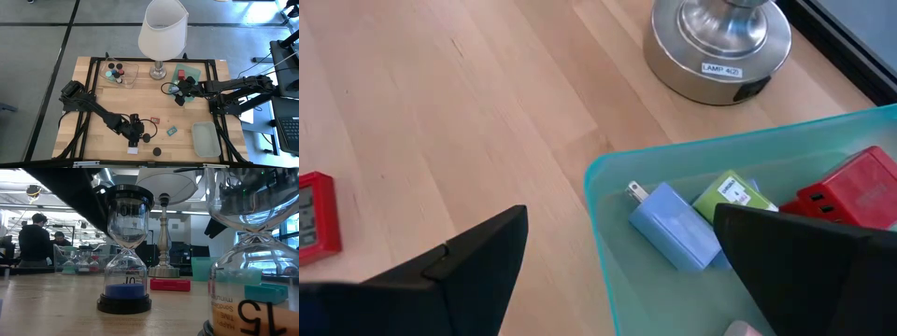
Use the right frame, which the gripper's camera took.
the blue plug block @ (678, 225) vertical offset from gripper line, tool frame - Down 5cm
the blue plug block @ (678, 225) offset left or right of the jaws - Right 4cm
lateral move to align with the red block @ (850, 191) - Right 15cm
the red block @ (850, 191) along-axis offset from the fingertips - 8cm
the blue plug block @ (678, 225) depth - 19cm
